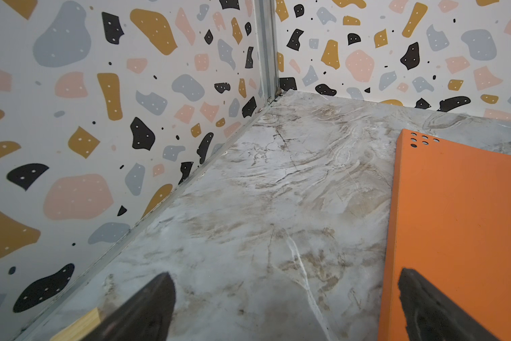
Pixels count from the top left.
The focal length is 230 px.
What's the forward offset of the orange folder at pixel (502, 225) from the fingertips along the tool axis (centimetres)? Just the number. 10.3
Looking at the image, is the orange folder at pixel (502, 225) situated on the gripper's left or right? right
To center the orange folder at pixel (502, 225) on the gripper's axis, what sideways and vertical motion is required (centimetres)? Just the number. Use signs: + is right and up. (20.9, -6.6)
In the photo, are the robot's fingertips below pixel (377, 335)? no
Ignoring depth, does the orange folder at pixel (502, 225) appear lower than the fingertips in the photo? no
